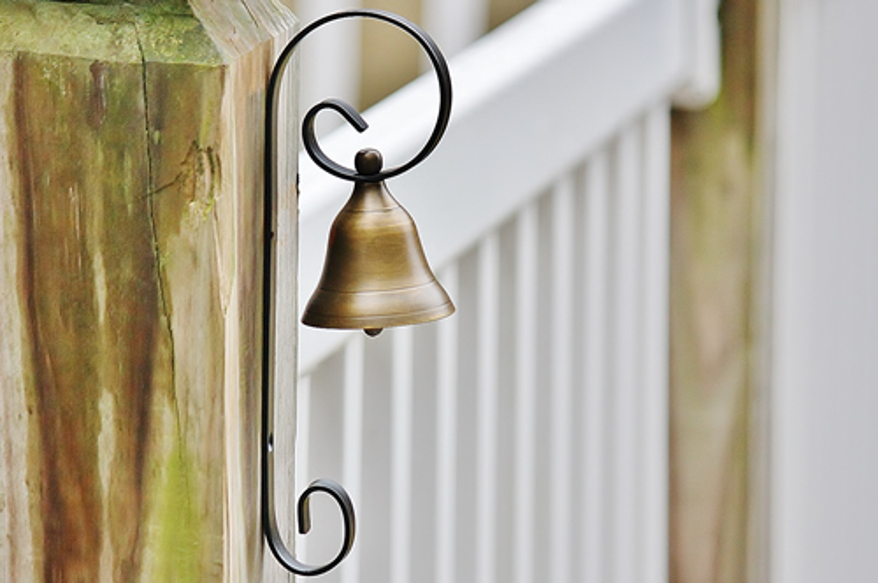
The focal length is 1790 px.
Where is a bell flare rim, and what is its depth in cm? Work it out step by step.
Location: (378, 318)
Endpoints: (304, 323), (455, 309)
Size in the image = √((455 − 304)² + (323 − 309)²) = 152 px
Real size ≈ 6.2 cm
Distance = focal length × real size ÷ size in the image = 1790 × 6.2 ÷ 152 = 73.0 cm
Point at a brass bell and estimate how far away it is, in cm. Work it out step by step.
Location: (374, 264)
Endpoints: (367, 150), (378, 332)
Size in the image = √((378 − 367)² + (332 − 150)²) = 182 px
Real size ≈ 7.6 cm
Distance = focal length × real size ÷ size in the image = 1790 × 7.6 ÷ 182 = 74.7 cm
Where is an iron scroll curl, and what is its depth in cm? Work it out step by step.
Location: (267, 278)
Endpoints: (278, 557), (357, 9)
Size in the image = √((357 − 278)² + (557 − 9)²) = 554 px
Real size ≈ 22.5 cm
Distance = focal length × real size ÷ size in the image = 1790 × 22.5 ÷ 554 = 72.7 cm
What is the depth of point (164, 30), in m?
0.648
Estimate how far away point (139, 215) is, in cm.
64.6
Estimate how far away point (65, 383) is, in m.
0.653
